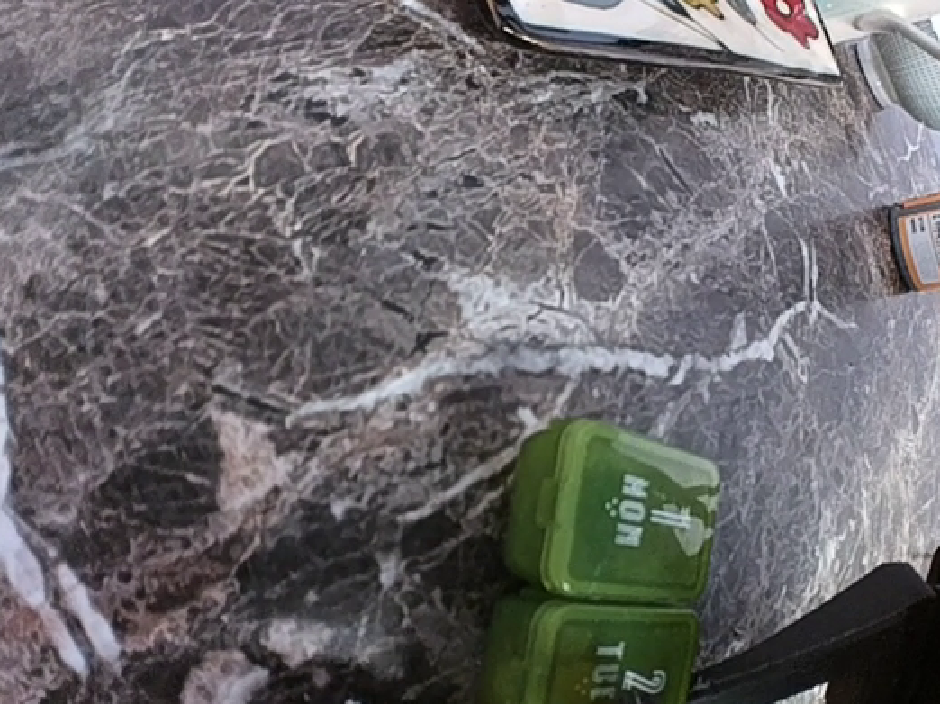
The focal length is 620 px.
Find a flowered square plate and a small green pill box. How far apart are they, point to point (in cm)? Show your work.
Flowered square plate: at (721, 17), depth ≈ 16.5 cm
Small green pill box: at (613, 508), depth ≈ 10.3 cm
Gap across the image ≈ 14.9 cm
Depth gap = 16.5 − 10.3 = 6.2 cm
Distance = √(gap across the image² + depth gap²) = √(14.9² + 6.2²) = 16.1 cm
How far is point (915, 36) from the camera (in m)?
0.200
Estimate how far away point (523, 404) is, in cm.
12.0
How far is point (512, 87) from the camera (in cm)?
12.5
